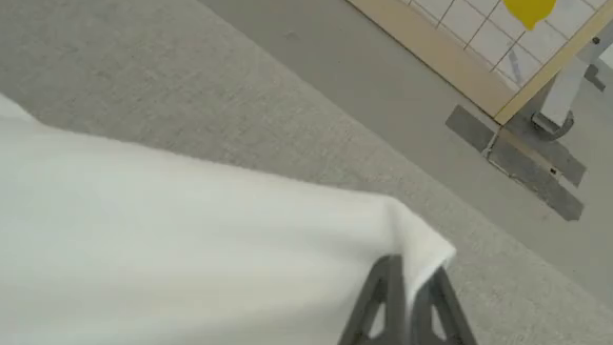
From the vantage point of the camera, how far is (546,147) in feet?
2.523

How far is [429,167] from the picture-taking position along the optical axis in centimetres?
69.7

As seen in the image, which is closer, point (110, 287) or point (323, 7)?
point (110, 287)

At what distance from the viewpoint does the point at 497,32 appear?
664 millimetres

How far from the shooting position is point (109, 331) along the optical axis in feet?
0.502

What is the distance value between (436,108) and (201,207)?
0.643 m

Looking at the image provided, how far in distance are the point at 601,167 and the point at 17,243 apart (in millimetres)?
854

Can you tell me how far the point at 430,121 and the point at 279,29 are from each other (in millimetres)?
246

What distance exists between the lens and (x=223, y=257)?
6.14 inches

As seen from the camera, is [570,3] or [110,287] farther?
[570,3]

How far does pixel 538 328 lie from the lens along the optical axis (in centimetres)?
22.8

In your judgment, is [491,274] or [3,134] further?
[491,274]

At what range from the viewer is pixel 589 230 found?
72.9 cm

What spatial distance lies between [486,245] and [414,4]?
54.4cm

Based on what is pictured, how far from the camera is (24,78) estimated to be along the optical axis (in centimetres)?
21.5

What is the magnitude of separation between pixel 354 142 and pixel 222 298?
124 millimetres

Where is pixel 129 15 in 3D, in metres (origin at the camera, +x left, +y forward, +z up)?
(0.078, 0.251, 0.069)

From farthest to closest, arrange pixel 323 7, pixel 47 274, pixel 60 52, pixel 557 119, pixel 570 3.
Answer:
pixel 323 7, pixel 557 119, pixel 570 3, pixel 60 52, pixel 47 274

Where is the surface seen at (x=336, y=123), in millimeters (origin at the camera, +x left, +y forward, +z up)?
(-15, 259, 24)

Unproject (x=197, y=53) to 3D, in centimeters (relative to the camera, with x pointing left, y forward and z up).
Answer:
(4.9, 25.3, 5.4)

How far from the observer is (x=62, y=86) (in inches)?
8.57

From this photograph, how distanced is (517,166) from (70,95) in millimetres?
660

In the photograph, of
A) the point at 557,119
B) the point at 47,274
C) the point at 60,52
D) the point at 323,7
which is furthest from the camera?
the point at 323,7
